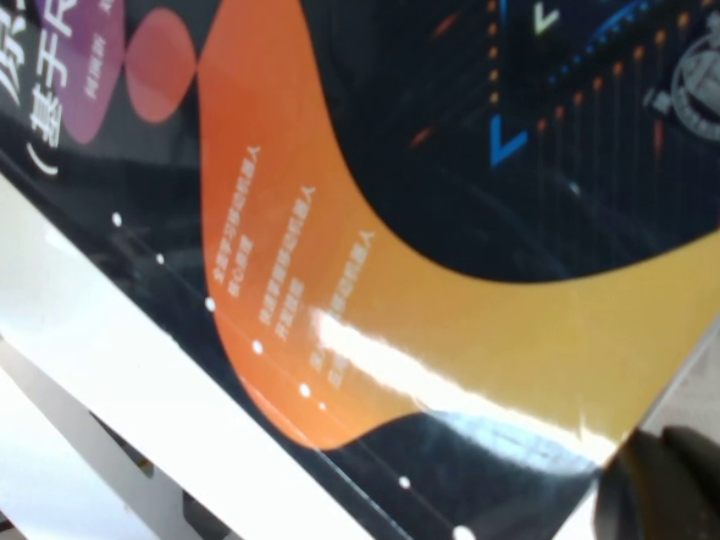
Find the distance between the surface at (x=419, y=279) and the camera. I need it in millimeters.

125 millimeters

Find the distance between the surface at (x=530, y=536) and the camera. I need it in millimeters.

125 millimeters

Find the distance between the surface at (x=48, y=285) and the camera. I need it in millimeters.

354 millimeters

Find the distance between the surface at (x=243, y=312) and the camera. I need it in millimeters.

157 millimeters

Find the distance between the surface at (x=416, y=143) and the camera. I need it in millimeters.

119 millimeters

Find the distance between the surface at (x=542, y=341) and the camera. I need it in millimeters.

114 millimeters

